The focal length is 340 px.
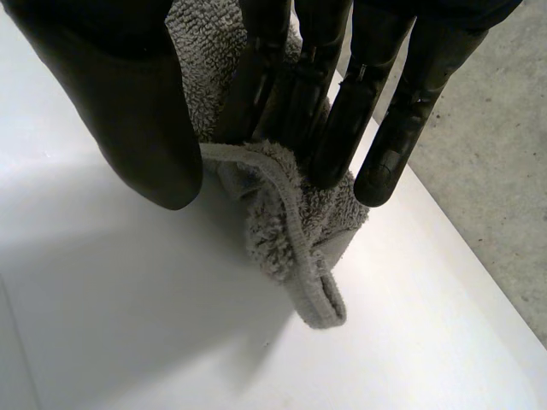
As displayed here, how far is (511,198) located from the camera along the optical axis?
1.531 feet

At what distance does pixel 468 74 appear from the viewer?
0.485 meters

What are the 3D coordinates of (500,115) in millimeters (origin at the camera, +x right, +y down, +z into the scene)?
(321, -121, 466)

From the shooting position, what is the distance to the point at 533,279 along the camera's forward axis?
460 millimetres

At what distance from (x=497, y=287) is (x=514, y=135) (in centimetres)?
21.4

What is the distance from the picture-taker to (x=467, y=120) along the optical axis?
0.491 m

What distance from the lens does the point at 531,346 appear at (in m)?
0.414

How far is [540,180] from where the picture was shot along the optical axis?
44.6cm

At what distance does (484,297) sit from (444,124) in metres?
0.260

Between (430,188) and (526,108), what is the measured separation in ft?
0.525

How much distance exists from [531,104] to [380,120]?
201 mm

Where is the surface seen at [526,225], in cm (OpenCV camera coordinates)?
(35.2, 3.2, 45.9)

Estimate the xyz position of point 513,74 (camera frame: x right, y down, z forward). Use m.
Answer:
(0.330, -0.174, 0.454)

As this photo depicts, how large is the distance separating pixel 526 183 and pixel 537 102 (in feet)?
0.353

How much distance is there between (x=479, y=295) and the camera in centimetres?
38.7

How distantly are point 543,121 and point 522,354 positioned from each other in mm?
295

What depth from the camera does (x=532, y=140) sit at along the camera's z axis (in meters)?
0.447

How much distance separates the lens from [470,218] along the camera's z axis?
0.499m
